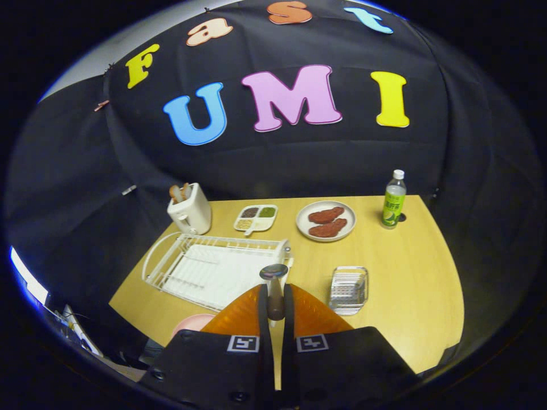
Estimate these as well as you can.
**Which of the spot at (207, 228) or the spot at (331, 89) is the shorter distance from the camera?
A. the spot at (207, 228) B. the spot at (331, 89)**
B.

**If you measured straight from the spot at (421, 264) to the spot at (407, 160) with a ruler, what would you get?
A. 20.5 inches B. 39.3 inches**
A.

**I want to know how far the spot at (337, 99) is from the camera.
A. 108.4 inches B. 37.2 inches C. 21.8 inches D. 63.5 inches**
C.

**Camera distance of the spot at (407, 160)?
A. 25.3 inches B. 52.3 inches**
A.

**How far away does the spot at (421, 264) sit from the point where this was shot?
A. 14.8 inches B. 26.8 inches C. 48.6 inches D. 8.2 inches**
A.

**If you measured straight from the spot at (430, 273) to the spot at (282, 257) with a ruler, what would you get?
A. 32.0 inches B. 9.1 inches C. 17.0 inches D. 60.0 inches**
C.

